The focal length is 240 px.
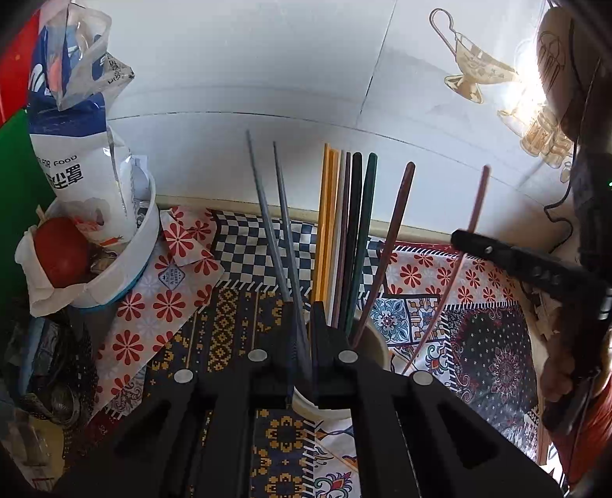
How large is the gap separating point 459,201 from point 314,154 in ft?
0.698

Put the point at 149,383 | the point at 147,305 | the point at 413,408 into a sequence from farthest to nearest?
the point at 147,305
the point at 149,383
the point at 413,408

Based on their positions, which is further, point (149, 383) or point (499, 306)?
point (499, 306)

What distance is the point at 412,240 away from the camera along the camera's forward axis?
0.340m

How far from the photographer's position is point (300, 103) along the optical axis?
198 millimetres

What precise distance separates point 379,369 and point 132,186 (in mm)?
231

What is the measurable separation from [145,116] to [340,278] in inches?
10.42

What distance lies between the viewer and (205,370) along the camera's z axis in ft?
0.730

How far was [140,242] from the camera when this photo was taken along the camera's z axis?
19.5cm

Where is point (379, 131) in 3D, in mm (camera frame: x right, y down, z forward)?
(76, -120, 219)

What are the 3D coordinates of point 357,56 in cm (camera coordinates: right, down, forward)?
(4.4, -16.6, 15.6)

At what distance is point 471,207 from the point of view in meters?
0.292

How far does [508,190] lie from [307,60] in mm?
323

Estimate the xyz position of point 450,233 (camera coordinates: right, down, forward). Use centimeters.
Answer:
(23.4, -2.5, 34.0)

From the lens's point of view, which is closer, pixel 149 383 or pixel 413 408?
pixel 413 408

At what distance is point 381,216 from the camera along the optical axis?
0.319 m

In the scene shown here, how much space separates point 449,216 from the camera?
12.18 inches

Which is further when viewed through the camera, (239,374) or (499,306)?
(499,306)

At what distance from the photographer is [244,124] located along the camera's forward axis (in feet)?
0.710

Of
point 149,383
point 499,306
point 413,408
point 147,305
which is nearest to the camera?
point 413,408

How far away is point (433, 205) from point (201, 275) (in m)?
0.318

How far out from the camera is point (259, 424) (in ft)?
0.658

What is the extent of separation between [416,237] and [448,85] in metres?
0.225
